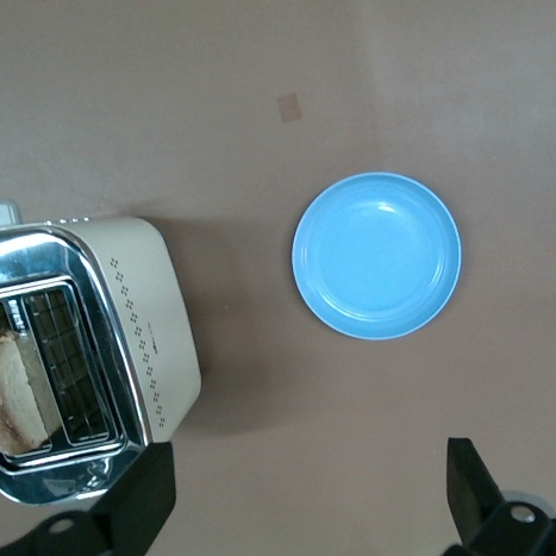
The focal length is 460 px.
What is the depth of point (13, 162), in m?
0.537
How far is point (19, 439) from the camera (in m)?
0.369
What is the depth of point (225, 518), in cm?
62.6
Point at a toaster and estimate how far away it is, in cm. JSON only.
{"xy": [86, 287], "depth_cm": 38.3}
